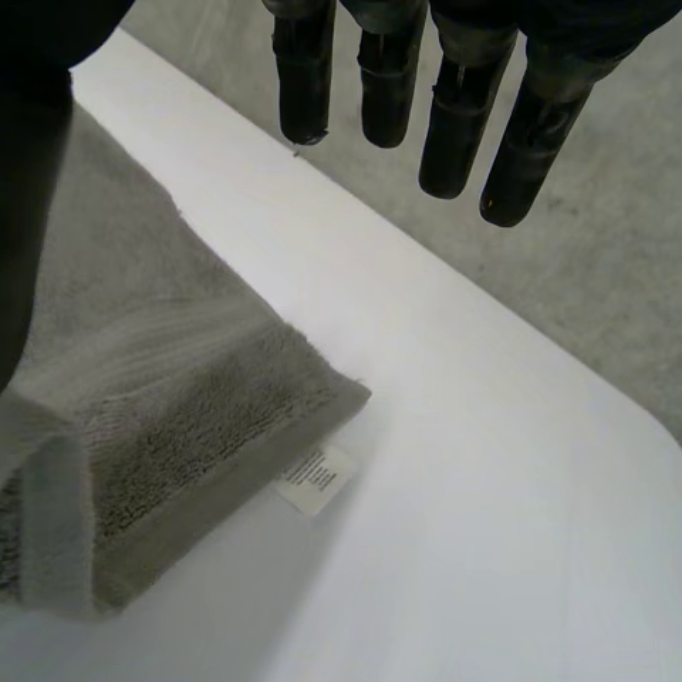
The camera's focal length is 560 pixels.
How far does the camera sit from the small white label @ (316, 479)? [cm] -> approximately 26.3 centimeters
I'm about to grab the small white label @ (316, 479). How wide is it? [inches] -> approximately 0.8 inches
